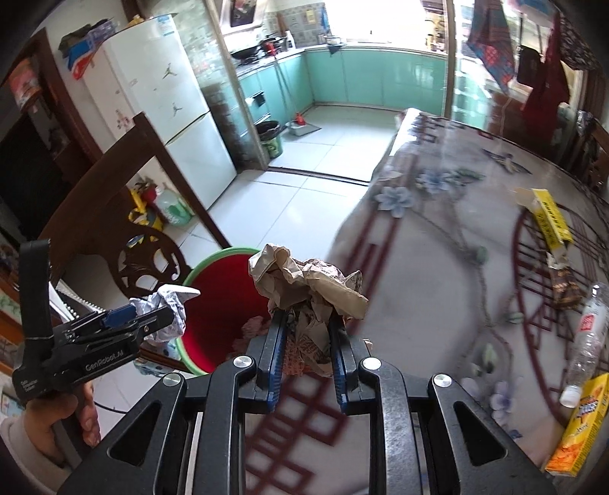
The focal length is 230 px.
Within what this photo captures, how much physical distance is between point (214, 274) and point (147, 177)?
1.51 metres

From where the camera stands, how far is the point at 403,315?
23.2cm

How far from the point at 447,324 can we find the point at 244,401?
232mm

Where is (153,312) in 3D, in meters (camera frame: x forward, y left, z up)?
(0.179, 0.139, -0.050)

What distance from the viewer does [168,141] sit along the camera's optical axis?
1.12 metres

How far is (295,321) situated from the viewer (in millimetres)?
112

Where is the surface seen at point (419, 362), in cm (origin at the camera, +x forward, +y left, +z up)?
(20.1, -11.5, -10.6)

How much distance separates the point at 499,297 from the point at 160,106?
160.8cm

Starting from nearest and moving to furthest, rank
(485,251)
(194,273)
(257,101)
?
(485,251), (194,273), (257,101)

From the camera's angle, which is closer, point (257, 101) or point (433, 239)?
point (433, 239)

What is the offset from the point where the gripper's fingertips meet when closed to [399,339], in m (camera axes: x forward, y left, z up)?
(0.090, -0.097, -0.048)

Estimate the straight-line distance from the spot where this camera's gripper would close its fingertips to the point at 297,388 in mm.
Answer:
126

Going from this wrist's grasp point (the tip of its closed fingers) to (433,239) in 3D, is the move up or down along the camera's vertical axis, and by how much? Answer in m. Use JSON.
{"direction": "up", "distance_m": 0.060}

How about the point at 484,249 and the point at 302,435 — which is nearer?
the point at 302,435

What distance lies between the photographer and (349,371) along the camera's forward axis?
74 millimetres

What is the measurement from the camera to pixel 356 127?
192.4cm

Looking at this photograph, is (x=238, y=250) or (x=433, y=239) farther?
(x=238, y=250)

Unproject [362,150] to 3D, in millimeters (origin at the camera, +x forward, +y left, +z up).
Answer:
(1684, -450, 839)

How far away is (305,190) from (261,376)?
1.52 metres

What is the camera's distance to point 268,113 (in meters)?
1.82

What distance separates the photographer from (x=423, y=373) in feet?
0.64

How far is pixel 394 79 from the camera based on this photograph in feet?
5.75

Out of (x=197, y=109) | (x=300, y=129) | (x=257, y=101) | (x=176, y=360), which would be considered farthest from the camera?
(x=300, y=129)

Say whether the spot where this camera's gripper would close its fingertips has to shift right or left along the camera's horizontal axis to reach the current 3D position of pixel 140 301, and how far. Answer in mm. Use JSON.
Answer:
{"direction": "left", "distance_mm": 181}

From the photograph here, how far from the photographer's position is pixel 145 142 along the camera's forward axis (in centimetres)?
34.8

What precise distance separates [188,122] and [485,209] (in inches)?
62.36

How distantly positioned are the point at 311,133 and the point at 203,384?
2271 millimetres
